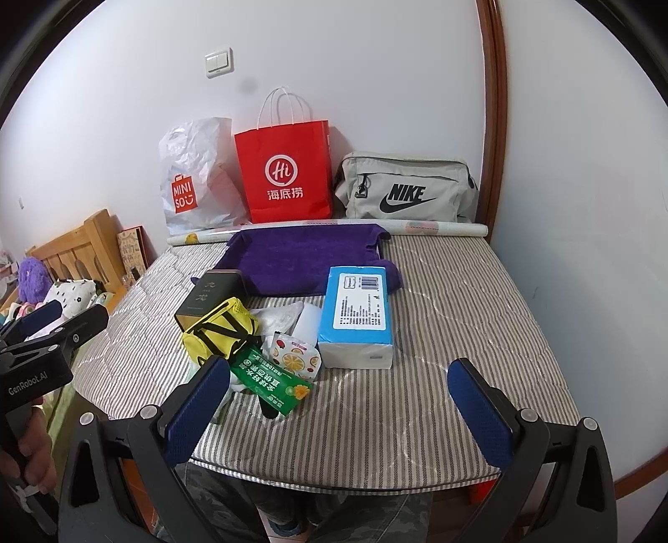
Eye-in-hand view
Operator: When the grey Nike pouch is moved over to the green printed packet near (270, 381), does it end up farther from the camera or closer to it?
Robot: Closer.
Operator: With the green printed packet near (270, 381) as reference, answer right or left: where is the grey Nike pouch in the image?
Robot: Right.
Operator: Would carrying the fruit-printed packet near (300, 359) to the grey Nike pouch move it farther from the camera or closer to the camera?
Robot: Farther.
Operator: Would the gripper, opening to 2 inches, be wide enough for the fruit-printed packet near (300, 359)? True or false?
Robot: False.
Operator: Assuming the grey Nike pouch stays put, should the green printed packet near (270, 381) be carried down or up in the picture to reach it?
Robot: Up.
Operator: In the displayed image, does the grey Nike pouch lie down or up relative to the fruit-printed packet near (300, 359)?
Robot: Up.
